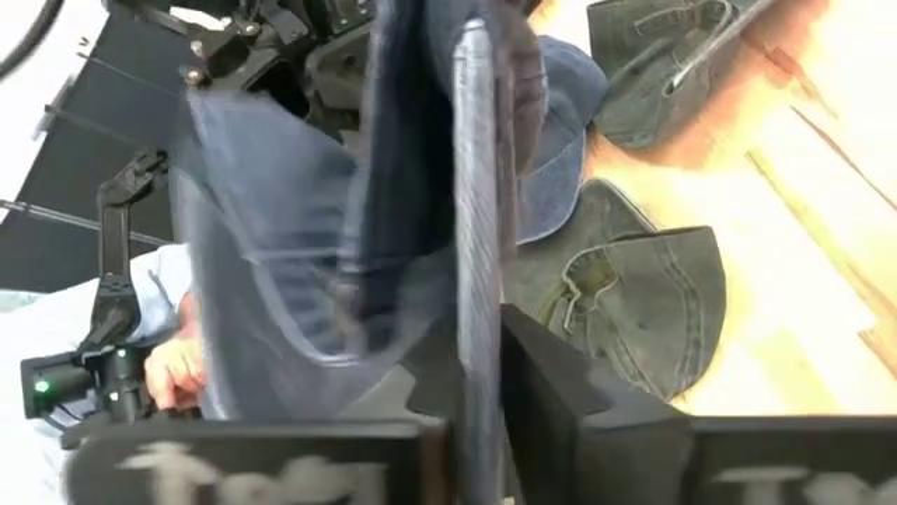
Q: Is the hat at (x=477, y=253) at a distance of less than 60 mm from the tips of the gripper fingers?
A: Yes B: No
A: A
